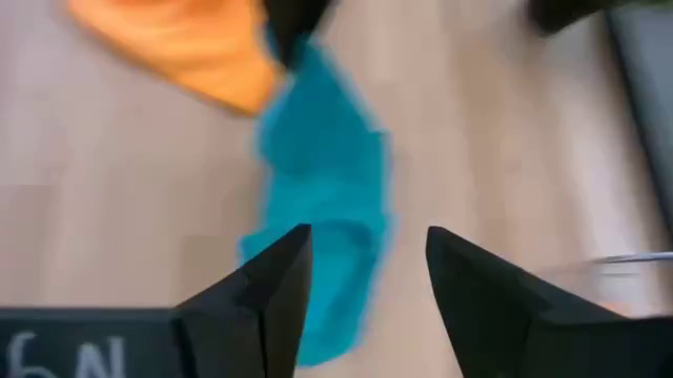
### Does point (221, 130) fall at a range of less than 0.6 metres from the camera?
yes

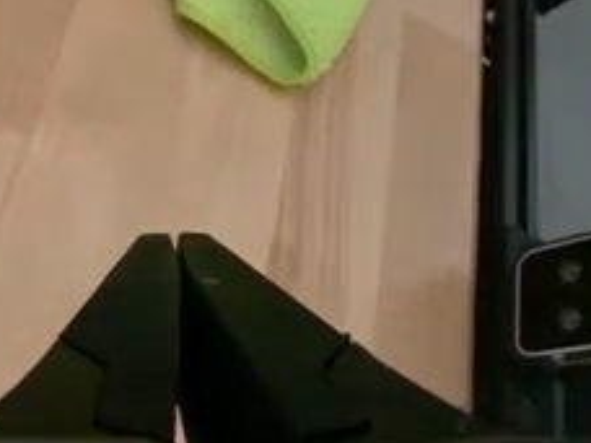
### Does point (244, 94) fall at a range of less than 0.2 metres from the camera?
no

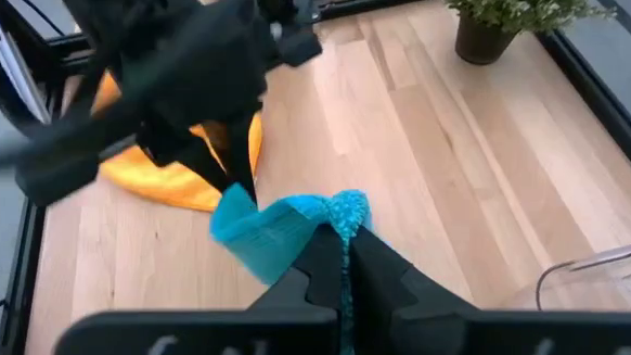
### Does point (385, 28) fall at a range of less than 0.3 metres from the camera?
no

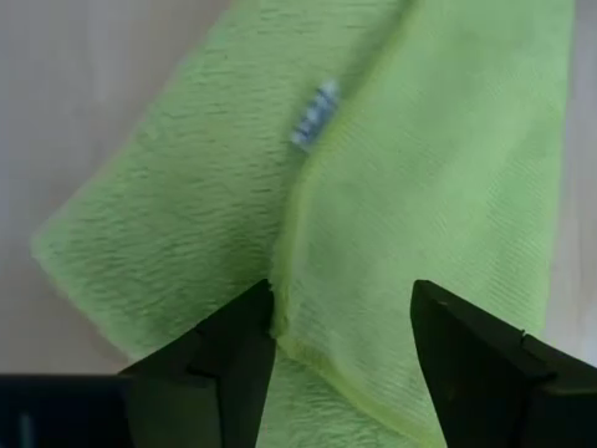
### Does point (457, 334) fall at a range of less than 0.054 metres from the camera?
no

